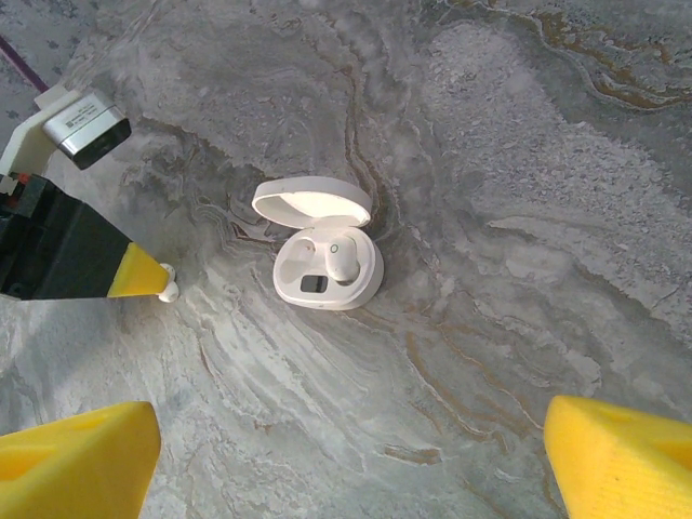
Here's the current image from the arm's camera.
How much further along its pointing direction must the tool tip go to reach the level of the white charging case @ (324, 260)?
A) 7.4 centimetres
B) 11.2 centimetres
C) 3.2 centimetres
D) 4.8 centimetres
B

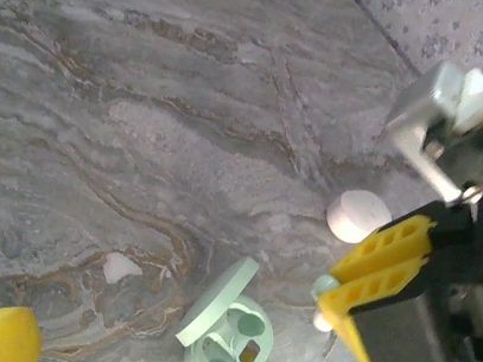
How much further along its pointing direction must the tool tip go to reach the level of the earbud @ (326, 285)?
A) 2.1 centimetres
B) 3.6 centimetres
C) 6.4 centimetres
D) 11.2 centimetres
D

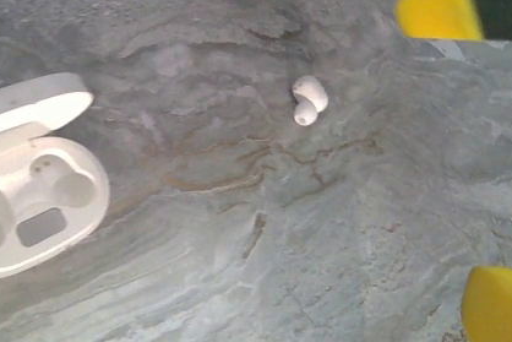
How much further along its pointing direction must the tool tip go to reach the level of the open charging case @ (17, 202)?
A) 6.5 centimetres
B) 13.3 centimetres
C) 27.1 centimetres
A

